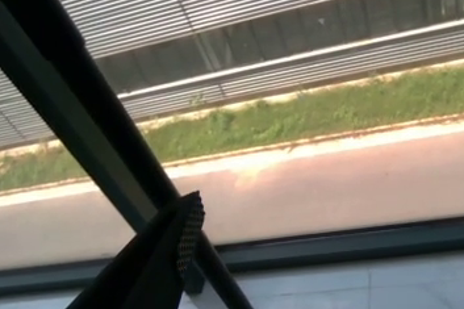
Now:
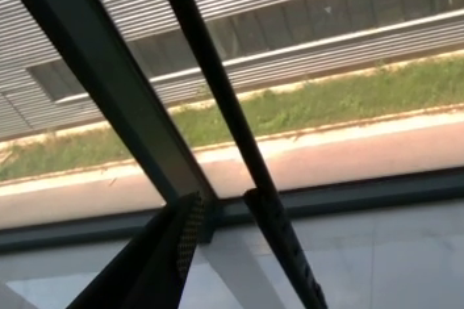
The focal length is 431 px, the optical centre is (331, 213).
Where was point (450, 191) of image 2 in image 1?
[443, 241]
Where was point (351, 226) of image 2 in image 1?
[344, 275]
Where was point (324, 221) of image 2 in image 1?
[316, 269]
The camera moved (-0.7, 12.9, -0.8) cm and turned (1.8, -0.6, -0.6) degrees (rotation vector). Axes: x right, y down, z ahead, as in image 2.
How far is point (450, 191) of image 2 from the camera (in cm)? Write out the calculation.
In image 1: (443, 241)
Lens distortion: small
Without the rotation = (443, 241) rotated by (-1.8, 0.6, 0.6) degrees = (448, 256)
Parallax in y = 256 - 191 = 65 px
Pixels from centre = 256 - 213 = 43 px
Depth = (focal length · move down - pixels from centre · move ahead) / parallax = (431 · 12.9 - 43 · (-0.8)) / 65 = (5559.9 - (-34.4)) / 65 = 5594.3 / 65 = 86.1 cm
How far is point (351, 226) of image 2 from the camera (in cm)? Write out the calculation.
In image 1: (344, 275)
Lens distortion: small
Without the rotation = (344, 275) rotated by (-1.8, 0.6, 0.6) degrees = (348, 289)
Parallax in y = 289 - 226 = 63 px
Pixels from centre = 289 - 213 = 76 px
Depth = (focal length · move down - pixels from centre · move ahead) / parallax = (431 · 12.9 - 76 · (-0.8)) / 63 = (5559.9 - (-60.8)) / 63 = 5620.7 / 63 = 89.2 cm
